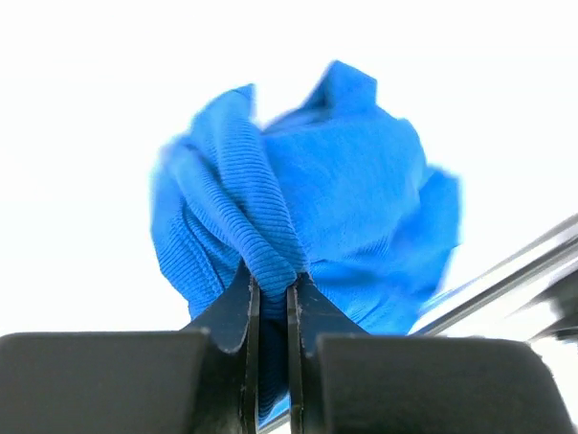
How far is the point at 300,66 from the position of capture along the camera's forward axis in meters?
0.306

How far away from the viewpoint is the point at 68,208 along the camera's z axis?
0.958ft

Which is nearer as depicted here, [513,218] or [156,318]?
[156,318]

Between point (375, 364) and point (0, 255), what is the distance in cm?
34.3

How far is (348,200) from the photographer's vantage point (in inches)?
5.83

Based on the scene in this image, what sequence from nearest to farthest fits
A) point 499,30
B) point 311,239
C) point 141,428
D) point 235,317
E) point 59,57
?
1. point 141,428
2. point 235,317
3. point 311,239
4. point 59,57
5. point 499,30

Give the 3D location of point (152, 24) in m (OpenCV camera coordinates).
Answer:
(-0.109, -0.154, 0.295)

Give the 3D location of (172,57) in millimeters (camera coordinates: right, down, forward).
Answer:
(-93, -128, 297)

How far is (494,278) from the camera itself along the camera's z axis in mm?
324

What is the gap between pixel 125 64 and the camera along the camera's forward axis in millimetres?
294

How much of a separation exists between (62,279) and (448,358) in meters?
0.327

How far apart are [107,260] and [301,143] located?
0.221 metres

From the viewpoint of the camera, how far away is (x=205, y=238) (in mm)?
135

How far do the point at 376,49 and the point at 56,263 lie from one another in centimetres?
31.4

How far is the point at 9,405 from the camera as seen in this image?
0.030 metres

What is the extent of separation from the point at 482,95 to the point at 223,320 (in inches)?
12.76

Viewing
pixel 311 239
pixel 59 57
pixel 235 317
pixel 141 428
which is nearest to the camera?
pixel 141 428

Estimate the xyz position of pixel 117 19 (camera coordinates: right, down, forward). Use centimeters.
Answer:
(-13.7, -15.7, 29.3)

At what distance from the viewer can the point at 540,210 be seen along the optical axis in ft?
1.075

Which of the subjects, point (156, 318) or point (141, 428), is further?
point (156, 318)

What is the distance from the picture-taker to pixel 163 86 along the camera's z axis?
0.974 feet

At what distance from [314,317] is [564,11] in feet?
1.280

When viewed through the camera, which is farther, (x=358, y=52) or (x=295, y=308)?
(x=358, y=52)
